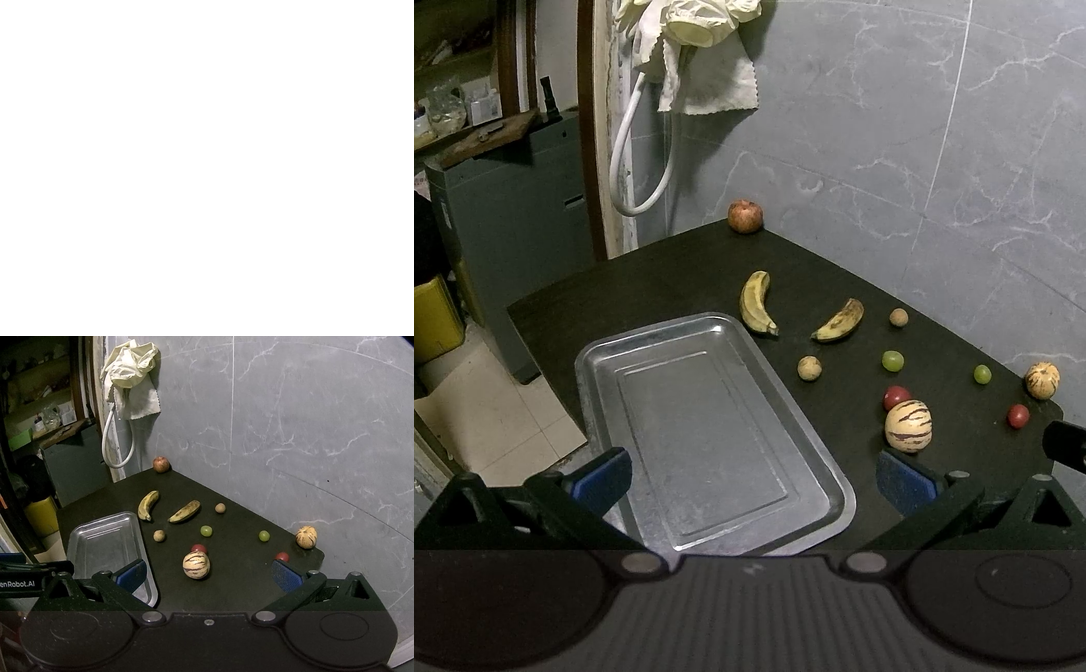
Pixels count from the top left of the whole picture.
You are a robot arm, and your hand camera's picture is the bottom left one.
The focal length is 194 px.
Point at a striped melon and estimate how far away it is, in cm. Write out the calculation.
Position in the image: (195, 564)
Edge pixels: (182, 564), (210, 564)
Apparent size = 210 - 182 = 28 px
Physical size ~ 5.0 cm
Distance = focal length * physical size / apparent size = 194 * 5.0 / 28 = 34.6 cm
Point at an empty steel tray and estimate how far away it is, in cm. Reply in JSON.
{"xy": [85, 532], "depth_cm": 46.2}
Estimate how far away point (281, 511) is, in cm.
47.2
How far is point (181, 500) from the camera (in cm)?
58.3
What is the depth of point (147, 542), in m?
0.444
